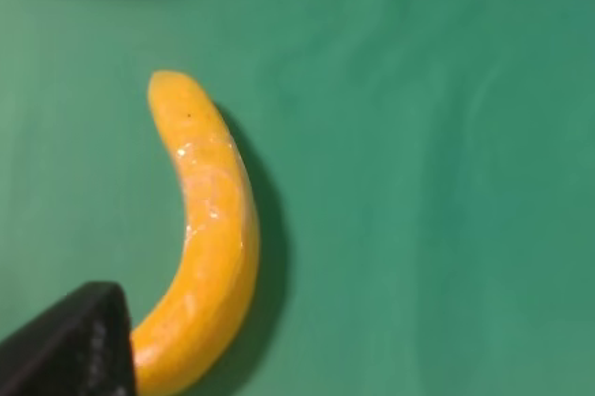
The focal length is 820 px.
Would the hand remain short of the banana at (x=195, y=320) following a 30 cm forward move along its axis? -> no
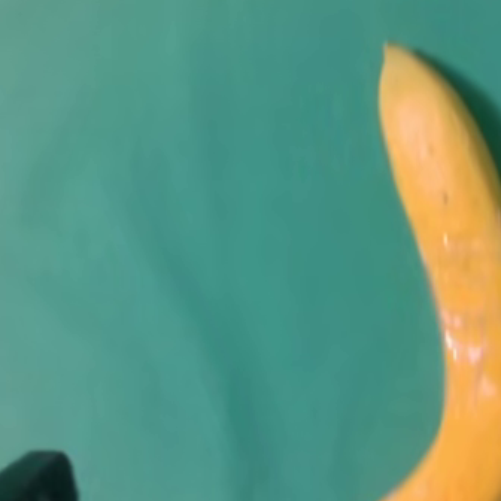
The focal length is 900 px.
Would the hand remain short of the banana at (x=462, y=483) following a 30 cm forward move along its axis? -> no
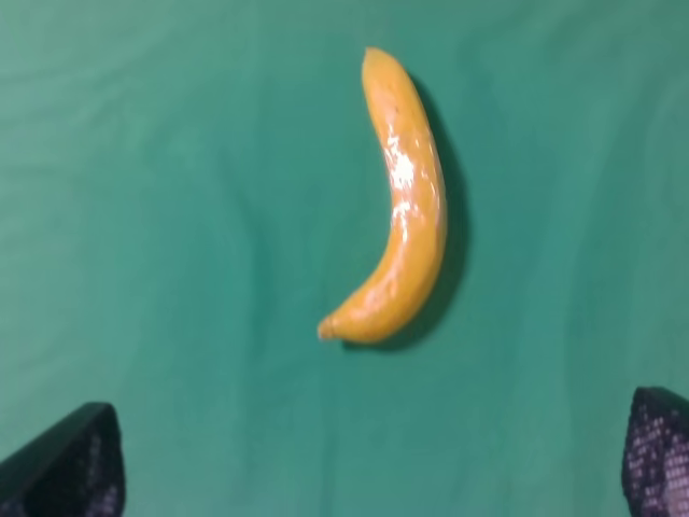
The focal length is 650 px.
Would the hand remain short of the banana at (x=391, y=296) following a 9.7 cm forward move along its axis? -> yes
